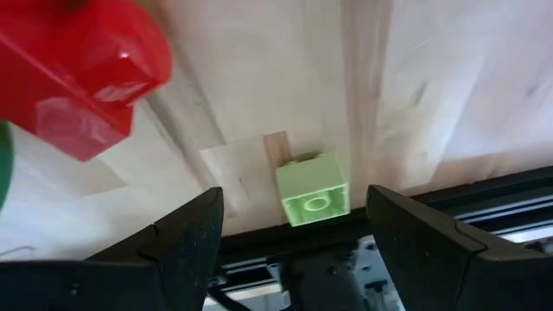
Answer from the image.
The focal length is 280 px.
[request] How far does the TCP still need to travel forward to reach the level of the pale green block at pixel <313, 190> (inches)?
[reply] around 0.9 in
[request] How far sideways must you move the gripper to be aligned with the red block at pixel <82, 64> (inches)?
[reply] left: 2.2 in
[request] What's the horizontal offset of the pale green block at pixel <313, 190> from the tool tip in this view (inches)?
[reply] right: 0.3 in
